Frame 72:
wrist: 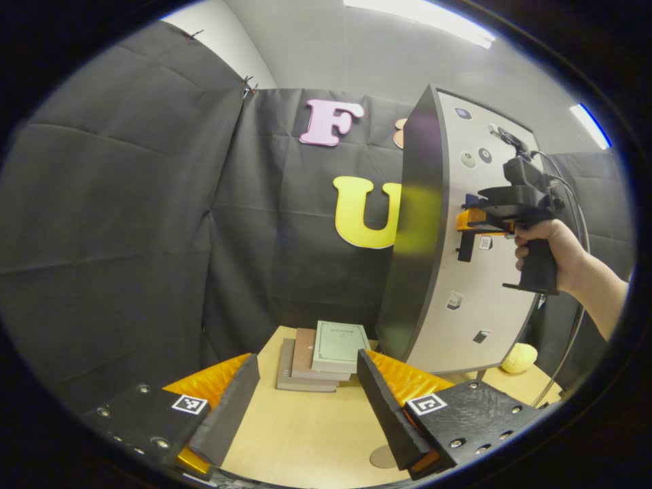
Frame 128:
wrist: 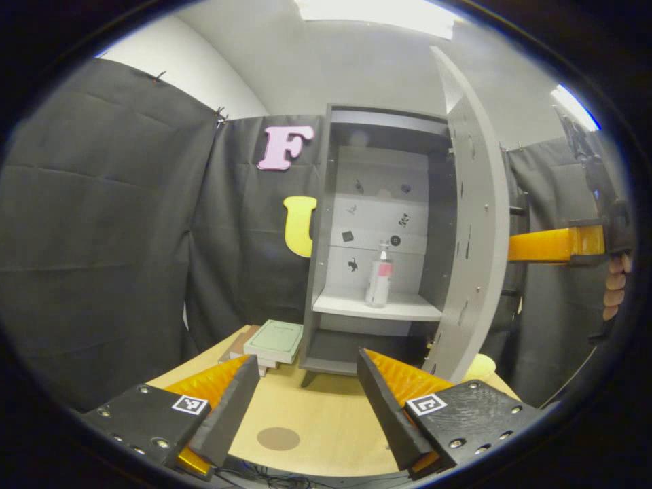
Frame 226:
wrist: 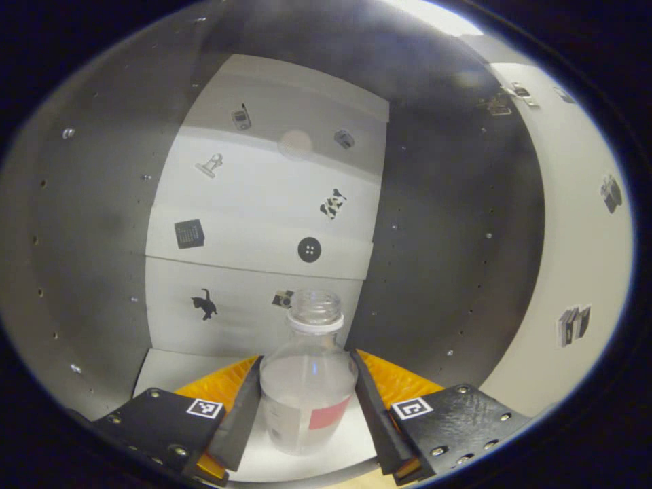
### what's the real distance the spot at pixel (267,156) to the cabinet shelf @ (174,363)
approximately 42.4 cm

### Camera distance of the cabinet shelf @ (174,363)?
approximately 23.7 cm

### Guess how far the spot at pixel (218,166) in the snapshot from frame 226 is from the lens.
approximately 28.5 cm

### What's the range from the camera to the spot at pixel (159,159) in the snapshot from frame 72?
approximately 59.6 cm

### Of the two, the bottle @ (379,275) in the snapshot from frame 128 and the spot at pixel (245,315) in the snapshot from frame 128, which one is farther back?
the spot at pixel (245,315) in the snapshot from frame 128

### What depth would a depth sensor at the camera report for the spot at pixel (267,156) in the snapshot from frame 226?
approximately 32.1 cm

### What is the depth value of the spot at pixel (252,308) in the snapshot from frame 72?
approximately 98.2 cm

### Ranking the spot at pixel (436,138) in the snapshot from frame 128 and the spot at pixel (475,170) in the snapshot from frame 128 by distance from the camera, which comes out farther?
the spot at pixel (436,138) in the snapshot from frame 128

